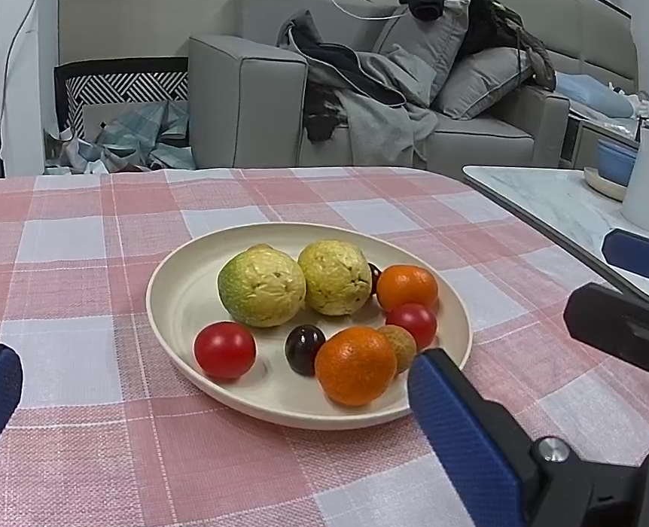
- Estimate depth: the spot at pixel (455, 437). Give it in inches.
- Roughly 3 in.
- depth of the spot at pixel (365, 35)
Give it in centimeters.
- Roughly 170 cm.
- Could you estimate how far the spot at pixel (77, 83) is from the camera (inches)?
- Roughly 57 in.
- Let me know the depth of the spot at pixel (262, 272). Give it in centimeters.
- Roughly 25 cm.
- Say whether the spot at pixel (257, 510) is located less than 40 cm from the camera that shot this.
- Yes.
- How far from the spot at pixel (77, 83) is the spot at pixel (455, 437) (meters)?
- Roughly 1.78 m.
